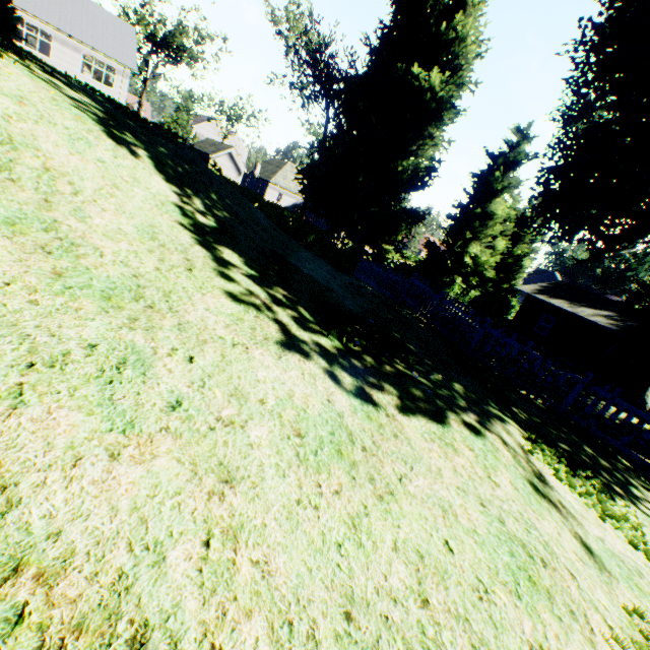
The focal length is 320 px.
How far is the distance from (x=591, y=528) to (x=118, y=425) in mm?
4285

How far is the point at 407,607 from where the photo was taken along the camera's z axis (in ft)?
4.95

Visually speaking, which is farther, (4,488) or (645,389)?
(645,389)

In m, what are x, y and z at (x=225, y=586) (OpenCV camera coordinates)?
(-0.36, 0.96, 1.20)

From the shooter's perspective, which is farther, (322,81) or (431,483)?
(322,81)

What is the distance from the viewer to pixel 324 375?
118 inches

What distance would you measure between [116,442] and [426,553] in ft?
5.69

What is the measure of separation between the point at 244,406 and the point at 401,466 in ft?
4.21

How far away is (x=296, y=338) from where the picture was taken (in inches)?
131

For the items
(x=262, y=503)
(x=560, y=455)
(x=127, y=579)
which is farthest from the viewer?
(x=560, y=455)

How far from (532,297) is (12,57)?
32016 mm

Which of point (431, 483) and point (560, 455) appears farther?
point (560, 455)

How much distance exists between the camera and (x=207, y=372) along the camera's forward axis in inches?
85.3

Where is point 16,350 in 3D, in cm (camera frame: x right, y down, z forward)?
(-146, 12, 154)

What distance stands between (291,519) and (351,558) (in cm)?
35

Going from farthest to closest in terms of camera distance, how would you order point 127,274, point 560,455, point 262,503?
point 560,455 > point 127,274 > point 262,503

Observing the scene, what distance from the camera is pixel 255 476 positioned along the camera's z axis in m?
1.67

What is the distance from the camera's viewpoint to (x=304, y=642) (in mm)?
1182

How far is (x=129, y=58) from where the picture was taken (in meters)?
33.9

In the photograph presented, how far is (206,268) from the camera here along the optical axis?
3732 millimetres

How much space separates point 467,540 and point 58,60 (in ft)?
153

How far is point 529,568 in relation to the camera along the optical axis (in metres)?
2.10

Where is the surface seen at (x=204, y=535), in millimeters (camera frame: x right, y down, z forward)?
(-486, 851, 1312)
